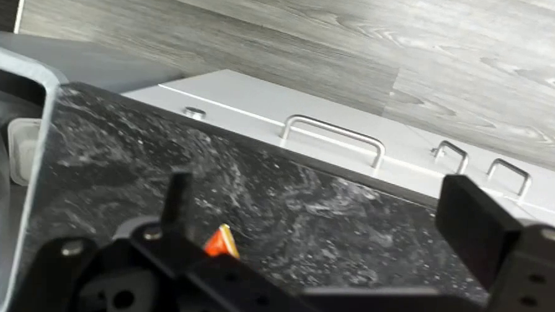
**If I'm looking through this camera, how far away is the small white tray near (25, 147) in centimeters? Number only.**
88.5

**Is the spot at pixel (93, 13) less than 50 cm away from where the picture was taken?**
no

**The spot at pixel (270, 262) or the spot at pixel (463, 37), which one's closer?**
spot at pixel (270, 262)

**How far away from the viewer does the spot at pixel (537, 38) sit in centimeters? Number only.**
115.0

**distance the spot at pixel (516, 233) and the spot at pixel (537, 38)
(Unit: centimeters) Number only.**
119.9

**Which of the spot at pixel (516, 233) and the spot at pixel (178, 15) is the camera farther from?**
spot at pixel (178, 15)

